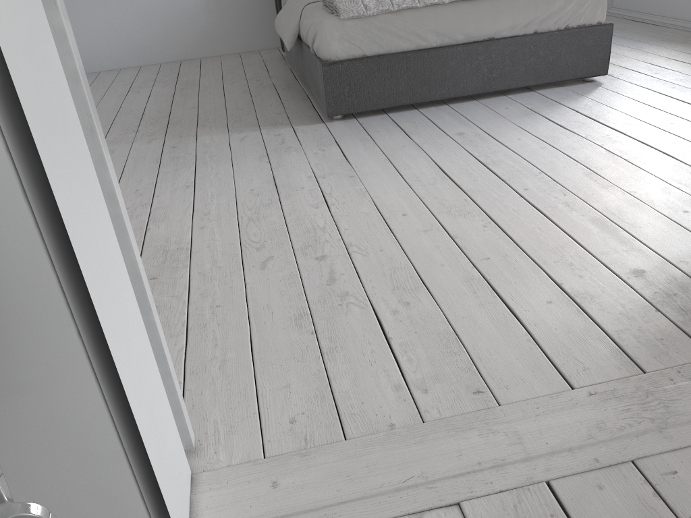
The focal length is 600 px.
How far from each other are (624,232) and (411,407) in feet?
3.39

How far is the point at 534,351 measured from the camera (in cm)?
145

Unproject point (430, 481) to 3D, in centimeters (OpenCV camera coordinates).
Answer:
(16, 43, 114)

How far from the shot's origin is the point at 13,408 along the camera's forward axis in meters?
0.81

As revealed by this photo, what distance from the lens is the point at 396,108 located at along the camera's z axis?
338 cm

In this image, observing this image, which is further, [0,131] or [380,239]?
[380,239]

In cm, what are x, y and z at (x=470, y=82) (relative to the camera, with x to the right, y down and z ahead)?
(69, -96, 329)

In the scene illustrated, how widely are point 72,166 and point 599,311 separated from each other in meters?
1.31

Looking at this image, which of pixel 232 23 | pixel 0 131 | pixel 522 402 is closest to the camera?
pixel 0 131

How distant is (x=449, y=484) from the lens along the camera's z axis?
44.7 inches

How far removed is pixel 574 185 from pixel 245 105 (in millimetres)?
2201

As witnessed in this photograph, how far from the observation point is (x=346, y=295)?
174 cm

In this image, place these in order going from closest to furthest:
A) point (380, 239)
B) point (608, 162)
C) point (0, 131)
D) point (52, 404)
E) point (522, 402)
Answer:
point (0, 131), point (52, 404), point (522, 402), point (380, 239), point (608, 162)

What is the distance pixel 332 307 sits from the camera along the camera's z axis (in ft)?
5.58

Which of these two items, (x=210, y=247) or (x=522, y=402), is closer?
(x=522, y=402)

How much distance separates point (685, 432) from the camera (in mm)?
1189

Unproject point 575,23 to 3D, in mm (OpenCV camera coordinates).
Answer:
(1255, -1277, 3269)

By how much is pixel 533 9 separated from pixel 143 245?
92.4 inches

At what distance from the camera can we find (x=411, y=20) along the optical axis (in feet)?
10.1

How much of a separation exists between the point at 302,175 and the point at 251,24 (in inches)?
128

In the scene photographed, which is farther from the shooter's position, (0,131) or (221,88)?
(221,88)

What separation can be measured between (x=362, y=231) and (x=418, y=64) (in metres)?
1.48

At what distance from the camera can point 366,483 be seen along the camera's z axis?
1.15 m
